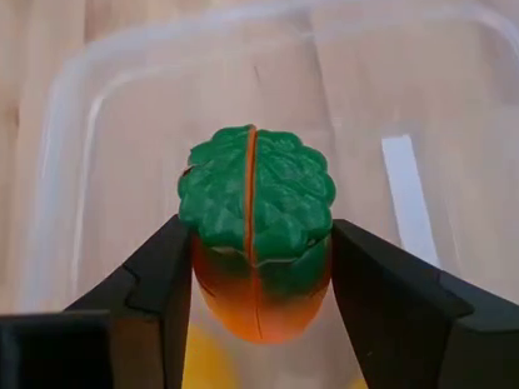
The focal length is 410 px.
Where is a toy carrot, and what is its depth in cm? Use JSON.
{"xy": [256, 190], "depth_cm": 8.7}
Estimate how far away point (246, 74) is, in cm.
21.3
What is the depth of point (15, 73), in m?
0.268
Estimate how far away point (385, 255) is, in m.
0.083
